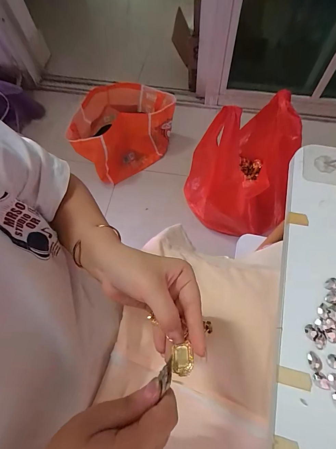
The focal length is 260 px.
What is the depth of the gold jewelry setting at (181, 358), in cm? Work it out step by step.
Opposite edges: (185, 340), (185, 376)
Real span ≈ 3.0 cm
Apparent span = 376 - 340 = 36 px
Depth = focal length * real span / apparent span = 260 * 3.0 / 36 = 21.7 cm
